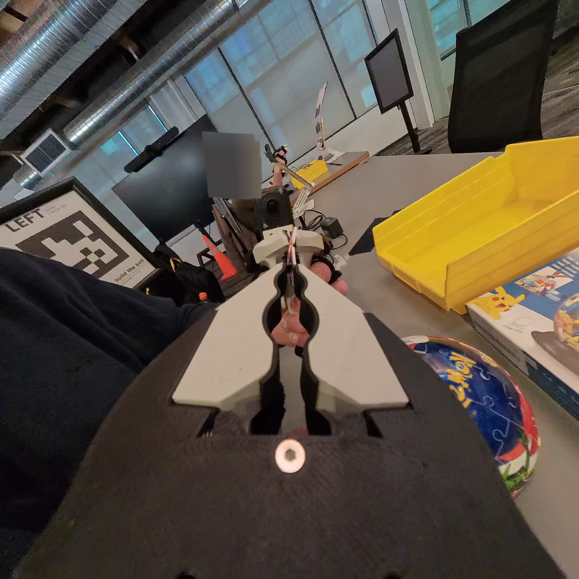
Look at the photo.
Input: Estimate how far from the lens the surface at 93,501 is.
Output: 4.6 cm
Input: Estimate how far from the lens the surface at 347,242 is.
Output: 77.0 cm
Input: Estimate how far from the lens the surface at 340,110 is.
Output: 437.4 cm
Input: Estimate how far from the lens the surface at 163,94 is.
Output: 386.5 cm
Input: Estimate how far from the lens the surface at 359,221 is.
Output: 84.7 cm
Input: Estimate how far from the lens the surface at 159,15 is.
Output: 332.6 cm
